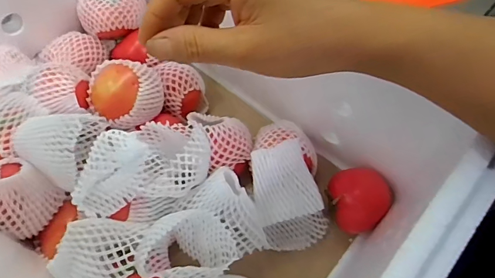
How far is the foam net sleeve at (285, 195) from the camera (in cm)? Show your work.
Opposite edges: (271, 147), (303, 248)
Physical span ~ 11.5 cm
Apparent span = sqrt((303 - 271)**2 + (248 - 147)**2) = 106 px
Focal length ~ 390 px
Distance from the camera = focal length * physical span / apparent span = 390 * 11.5 / 106 = 42.3 cm
